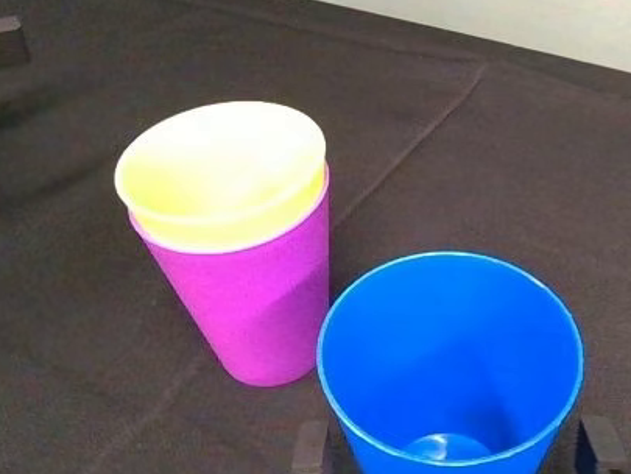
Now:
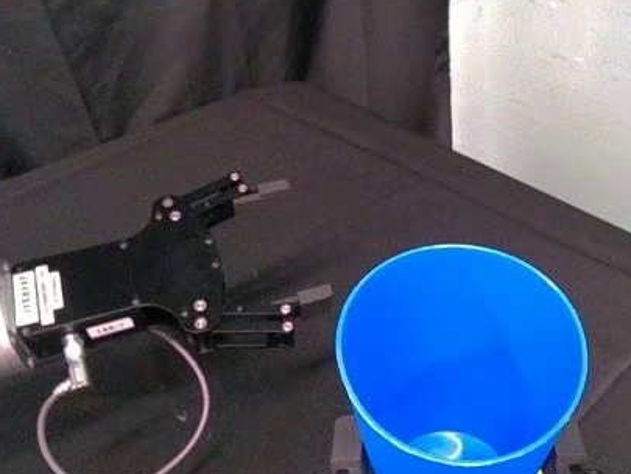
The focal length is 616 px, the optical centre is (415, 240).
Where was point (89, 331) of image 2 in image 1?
out of view
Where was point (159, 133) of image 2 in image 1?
out of view
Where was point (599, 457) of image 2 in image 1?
[405, 210]
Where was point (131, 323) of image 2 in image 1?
out of view
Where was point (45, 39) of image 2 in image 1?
out of view
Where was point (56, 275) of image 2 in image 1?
out of view
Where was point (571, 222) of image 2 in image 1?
[365, 24]
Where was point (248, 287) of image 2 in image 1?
out of view
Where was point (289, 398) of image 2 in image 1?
[25, 220]
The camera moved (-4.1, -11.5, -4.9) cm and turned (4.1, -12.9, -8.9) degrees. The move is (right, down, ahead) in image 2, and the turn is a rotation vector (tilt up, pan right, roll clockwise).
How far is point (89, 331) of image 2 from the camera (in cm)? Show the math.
In image 1: out of view, so can't triangulate
Depth by eye ≈ 30.1 cm
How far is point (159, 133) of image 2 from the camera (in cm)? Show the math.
In image 1: out of view, so can't triangulate
Depth by eye ≈ 71.3 cm
